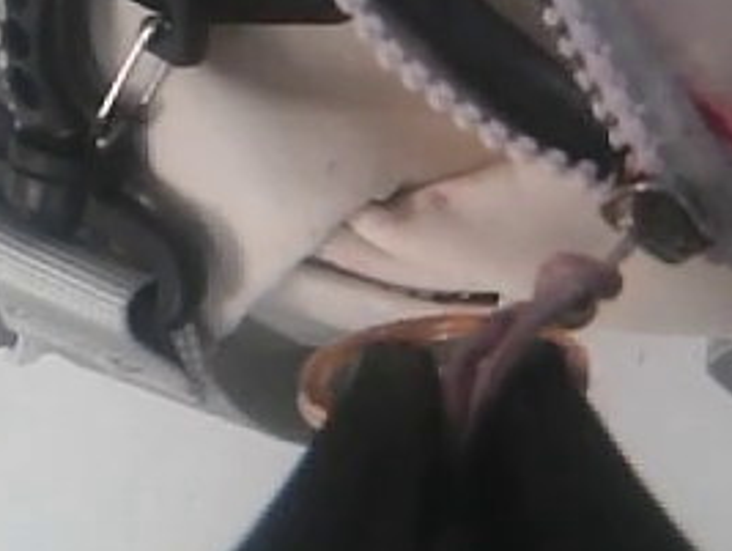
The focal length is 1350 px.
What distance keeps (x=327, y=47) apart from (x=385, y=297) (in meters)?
0.040

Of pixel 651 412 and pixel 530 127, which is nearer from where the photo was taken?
pixel 530 127

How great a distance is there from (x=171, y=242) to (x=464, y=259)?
0.141 ft

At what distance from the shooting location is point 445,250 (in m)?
0.201

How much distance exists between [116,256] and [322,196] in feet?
0.104

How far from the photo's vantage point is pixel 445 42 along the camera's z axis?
157mm

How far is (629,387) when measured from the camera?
0.975ft

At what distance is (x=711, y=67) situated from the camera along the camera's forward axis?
155 mm

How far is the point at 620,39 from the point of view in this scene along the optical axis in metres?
0.151

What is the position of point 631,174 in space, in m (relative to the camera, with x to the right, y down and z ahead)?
(0.030, -0.011, 0.152)

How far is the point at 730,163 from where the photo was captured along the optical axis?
153 mm

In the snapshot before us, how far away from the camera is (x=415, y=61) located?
0.153 m

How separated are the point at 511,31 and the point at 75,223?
7.7 centimetres

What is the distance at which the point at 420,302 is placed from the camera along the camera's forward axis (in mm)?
210

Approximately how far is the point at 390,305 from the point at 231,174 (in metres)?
0.032

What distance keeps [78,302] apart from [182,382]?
21 mm

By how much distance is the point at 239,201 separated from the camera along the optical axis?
201mm

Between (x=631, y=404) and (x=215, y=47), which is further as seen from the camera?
(x=631, y=404)

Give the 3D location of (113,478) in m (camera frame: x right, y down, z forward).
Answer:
(-0.052, 0.041, 0.294)

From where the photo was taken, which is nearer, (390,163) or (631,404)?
(390,163)

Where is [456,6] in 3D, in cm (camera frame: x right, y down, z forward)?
(1.1, -3.2, 15.9)
